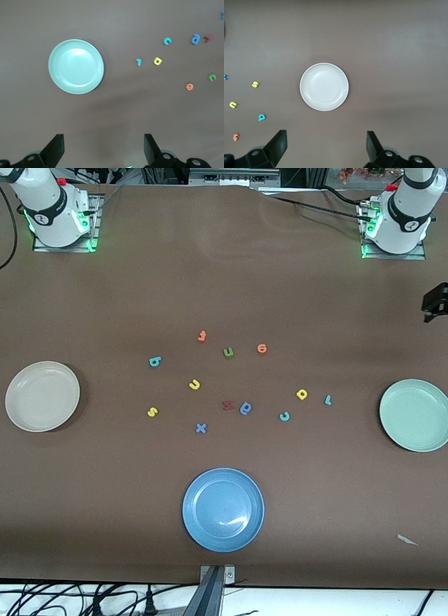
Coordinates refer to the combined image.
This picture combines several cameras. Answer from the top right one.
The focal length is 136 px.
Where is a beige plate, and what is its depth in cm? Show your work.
Pixel: (323, 86)
Edges: (299, 86), (348, 86)
Span in the image = 348 - 299 = 49 px
Real span ~ 20.0 cm
Depth = focal length * real span / span in the image = 136 * 20.0 / 49 = 55.5 cm
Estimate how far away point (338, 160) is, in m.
0.613
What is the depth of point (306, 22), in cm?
54.7
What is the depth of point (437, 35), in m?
0.555
